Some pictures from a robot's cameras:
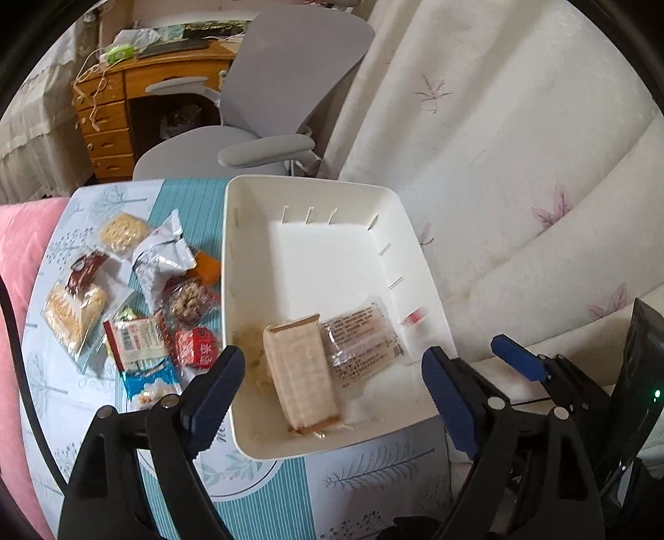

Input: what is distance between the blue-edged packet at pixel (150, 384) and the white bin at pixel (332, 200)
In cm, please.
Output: The actual distance between the blue-edged packet at pixel (150, 384) and the white bin at pixel (332, 200) is close to 34.7 centimetres.
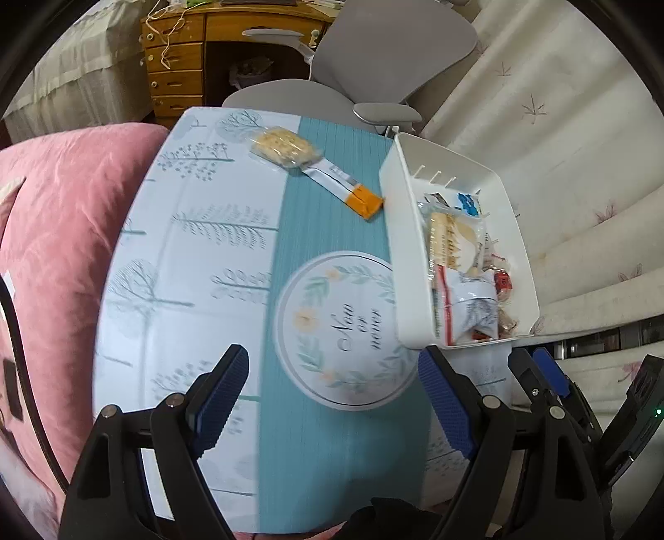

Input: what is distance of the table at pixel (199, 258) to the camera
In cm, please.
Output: The camera is separated from the table at pixel (199, 258) by 29.0 centimetres.
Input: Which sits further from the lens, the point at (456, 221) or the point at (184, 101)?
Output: When the point at (184, 101) and the point at (456, 221) are compared by camera distance, the farther is the point at (184, 101).
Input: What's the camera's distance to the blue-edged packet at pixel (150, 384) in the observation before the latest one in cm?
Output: The camera is separated from the blue-edged packet at pixel (150, 384) in the observation before the latest one by 21.2 centimetres.
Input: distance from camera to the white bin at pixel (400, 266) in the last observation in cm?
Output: The estimated depth of the white bin at pixel (400, 266) in the last observation from the camera is 32.9 centimetres.
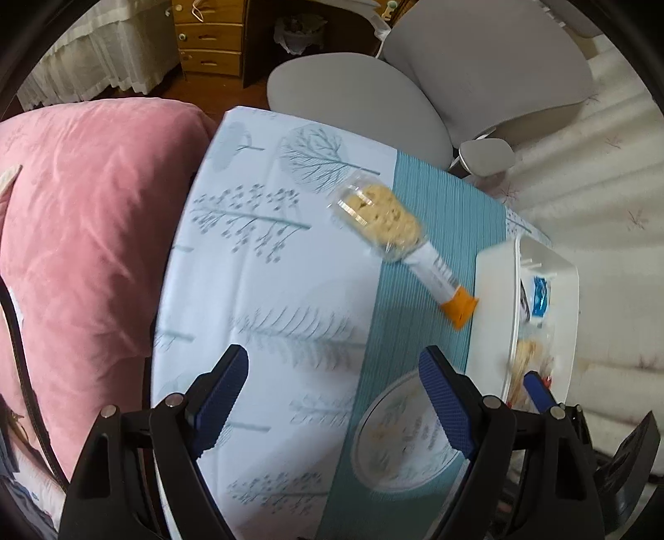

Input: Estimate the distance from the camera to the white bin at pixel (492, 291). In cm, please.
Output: In this image, the depth of the white bin at pixel (492, 291) is roughly 28.9 centimetres.
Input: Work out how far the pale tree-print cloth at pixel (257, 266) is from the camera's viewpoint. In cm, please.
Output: The pale tree-print cloth at pixel (257, 266) has a depth from the camera of 25.7 centimetres.
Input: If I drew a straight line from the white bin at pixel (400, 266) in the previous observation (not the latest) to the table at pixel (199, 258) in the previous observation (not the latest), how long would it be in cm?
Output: The white bin at pixel (400, 266) in the previous observation (not the latest) and the table at pixel (199, 258) in the previous observation (not the latest) are 25.9 centimetres apart.
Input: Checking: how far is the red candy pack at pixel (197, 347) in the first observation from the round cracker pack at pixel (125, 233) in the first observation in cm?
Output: The distance of the red candy pack at pixel (197, 347) in the first observation from the round cracker pack at pixel (125, 233) in the first observation is about 20.2 centimetres.
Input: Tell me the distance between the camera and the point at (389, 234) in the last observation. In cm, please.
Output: The range from the camera to the point at (389, 234) in the last observation is 26.1 centimetres.
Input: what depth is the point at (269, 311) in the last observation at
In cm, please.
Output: The camera sees the point at (269, 311) in the last observation at a depth of 25.7 centimetres.
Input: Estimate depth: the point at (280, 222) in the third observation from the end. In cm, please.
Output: The point at (280, 222) in the third observation from the end appears at a camera distance of 38.6 centimetres.
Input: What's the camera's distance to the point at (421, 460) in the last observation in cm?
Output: The camera depth at the point at (421, 460) in the last observation is 29.0 centimetres.
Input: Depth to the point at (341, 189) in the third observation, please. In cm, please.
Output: The distance from the camera to the point at (341, 189) in the third observation is 28.8 centimetres.
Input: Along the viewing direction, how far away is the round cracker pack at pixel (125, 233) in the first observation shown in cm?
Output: Relative to the camera, the round cracker pack at pixel (125, 233) in the first observation shown sits at a depth of 26.8 centimetres.
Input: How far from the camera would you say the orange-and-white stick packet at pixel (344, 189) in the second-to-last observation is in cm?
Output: The orange-and-white stick packet at pixel (344, 189) in the second-to-last observation has a depth from the camera of 36.0 centimetres.
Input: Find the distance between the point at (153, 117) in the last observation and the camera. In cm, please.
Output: Along the camera's viewing axis, the point at (153, 117) in the last observation is 33.2 centimetres out.
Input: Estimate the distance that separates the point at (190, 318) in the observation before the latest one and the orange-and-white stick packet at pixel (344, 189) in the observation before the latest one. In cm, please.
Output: Straight-line distance, the point at (190, 318) in the observation before the latest one to the orange-and-white stick packet at pixel (344, 189) in the observation before the latest one: 27.3 centimetres.
